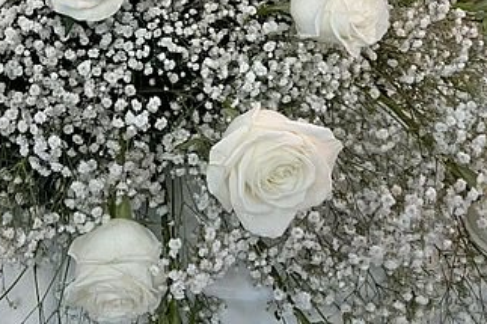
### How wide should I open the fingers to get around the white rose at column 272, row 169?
8.6 centimetres

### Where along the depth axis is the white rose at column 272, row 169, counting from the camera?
87.2 centimetres

